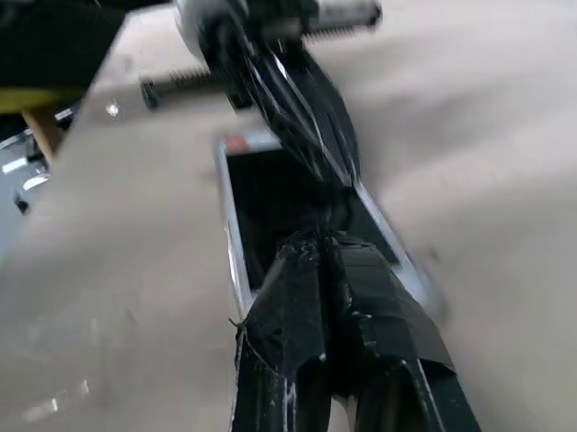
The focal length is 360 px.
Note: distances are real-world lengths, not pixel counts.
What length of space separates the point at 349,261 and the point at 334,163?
0.244 feet

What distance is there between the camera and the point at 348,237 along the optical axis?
85 millimetres

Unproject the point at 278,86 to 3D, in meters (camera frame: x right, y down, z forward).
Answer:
(-0.004, -0.051, 0.142)

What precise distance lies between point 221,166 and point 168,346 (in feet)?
0.284

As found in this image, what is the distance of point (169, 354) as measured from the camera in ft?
0.382

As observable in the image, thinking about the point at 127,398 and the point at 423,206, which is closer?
the point at 127,398

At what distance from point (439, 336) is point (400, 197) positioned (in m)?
0.090

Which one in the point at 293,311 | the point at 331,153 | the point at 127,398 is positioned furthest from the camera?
the point at 331,153

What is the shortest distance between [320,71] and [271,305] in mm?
127

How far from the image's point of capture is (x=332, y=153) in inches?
5.53

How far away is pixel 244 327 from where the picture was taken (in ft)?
0.209

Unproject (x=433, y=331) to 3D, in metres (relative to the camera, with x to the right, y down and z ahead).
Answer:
(0.025, 0.020, 0.063)

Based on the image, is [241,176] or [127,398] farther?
[241,176]

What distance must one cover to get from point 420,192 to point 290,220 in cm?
5.4

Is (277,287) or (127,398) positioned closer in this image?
(277,287)

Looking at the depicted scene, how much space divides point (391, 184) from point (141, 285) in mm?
108

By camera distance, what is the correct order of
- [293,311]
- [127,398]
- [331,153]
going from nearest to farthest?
[293,311]
[127,398]
[331,153]

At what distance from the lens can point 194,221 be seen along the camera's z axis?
15.7 centimetres

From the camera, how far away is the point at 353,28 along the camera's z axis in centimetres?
19.0

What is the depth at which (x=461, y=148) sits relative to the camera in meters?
0.166

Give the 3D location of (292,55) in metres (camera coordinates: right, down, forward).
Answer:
(0.002, -0.067, 0.151)

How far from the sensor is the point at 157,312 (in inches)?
5.09

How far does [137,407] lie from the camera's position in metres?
0.105
